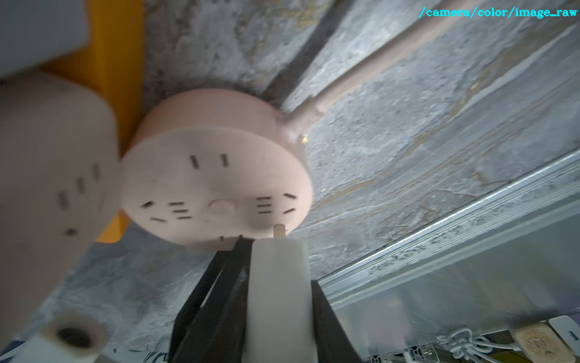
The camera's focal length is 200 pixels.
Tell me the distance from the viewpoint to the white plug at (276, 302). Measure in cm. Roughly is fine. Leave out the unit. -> 7
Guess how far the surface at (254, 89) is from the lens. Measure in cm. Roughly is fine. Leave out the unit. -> 11
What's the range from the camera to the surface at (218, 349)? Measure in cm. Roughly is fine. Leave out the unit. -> 6
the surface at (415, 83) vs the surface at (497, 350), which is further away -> surface at (497, 350)
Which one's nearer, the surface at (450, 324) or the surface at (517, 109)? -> surface at (517, 109)
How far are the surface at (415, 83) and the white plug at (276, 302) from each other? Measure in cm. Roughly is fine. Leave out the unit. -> 12
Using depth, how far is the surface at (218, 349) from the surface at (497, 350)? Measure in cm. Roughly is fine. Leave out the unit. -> 71
